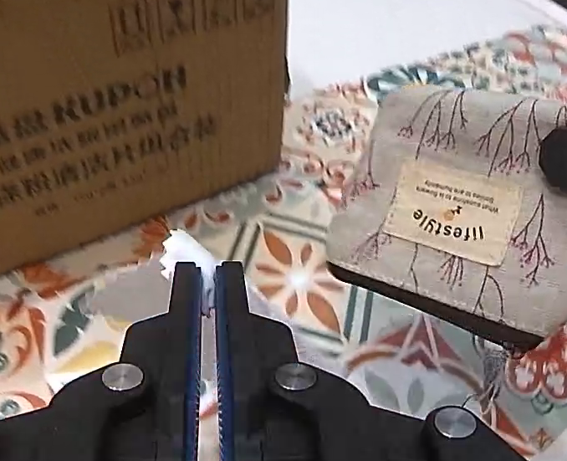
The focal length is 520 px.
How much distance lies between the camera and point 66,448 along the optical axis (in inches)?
2.47

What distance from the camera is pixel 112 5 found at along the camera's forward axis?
0.18 meters

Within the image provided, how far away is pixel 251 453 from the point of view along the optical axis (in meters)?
0.07

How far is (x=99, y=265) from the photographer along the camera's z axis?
26.2 cm

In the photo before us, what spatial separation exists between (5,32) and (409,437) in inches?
7.32

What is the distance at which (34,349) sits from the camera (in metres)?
0.23

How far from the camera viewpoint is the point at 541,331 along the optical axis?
146 millimetres

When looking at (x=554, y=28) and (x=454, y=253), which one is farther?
(x=554, y=28)

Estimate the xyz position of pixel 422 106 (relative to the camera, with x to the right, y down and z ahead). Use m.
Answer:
(0.051, -0.043, 0.176)

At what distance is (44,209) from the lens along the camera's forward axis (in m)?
0.23

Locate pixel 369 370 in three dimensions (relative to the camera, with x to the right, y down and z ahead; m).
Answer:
(0.041, 0.066, 0.235)

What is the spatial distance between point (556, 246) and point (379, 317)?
117 mm

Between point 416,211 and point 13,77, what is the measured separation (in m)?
0.16

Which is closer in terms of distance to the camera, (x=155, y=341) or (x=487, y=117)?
(x=155, y=341)

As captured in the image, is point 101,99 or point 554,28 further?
point 554,28

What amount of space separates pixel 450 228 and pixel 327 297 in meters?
0.10

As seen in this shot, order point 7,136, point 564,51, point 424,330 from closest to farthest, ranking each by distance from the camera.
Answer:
point 7,136 < point 424,330 < point 564,51

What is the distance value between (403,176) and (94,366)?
6.30 inches

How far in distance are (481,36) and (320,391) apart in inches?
19.24

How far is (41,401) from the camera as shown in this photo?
0.683ft

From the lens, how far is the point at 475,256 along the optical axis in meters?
0.16

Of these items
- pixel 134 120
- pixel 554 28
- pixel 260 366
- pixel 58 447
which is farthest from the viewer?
pixel 554 28

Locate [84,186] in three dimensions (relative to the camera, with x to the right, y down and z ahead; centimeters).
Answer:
(-9.7, -2.0, 23.7)
